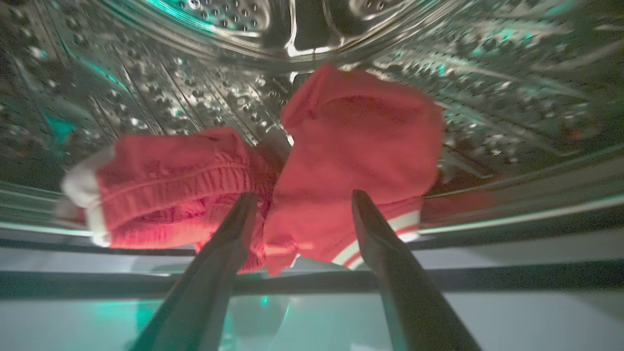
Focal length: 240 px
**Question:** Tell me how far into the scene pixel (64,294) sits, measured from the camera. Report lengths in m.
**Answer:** 0.129 m

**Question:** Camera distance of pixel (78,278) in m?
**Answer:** 0.135 m

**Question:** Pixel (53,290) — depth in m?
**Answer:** 0.125 m

